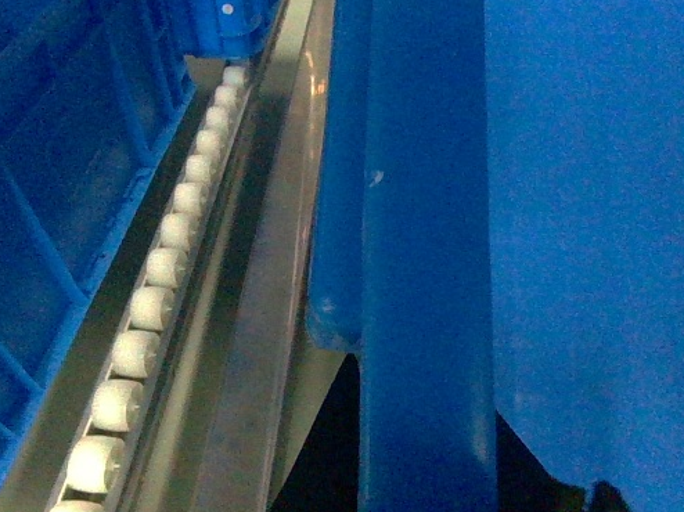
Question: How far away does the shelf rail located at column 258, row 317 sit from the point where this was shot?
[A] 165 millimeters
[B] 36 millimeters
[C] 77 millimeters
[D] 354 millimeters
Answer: [D] 354 millimeters

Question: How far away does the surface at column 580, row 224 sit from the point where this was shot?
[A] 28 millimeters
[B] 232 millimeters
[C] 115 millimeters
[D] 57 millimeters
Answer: [B] 232 millimeters

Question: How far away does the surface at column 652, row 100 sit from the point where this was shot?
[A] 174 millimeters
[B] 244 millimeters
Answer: [B] 244 millimeters

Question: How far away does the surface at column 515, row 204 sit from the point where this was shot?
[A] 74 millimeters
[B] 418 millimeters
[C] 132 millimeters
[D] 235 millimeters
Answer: [D] 235 millimeters

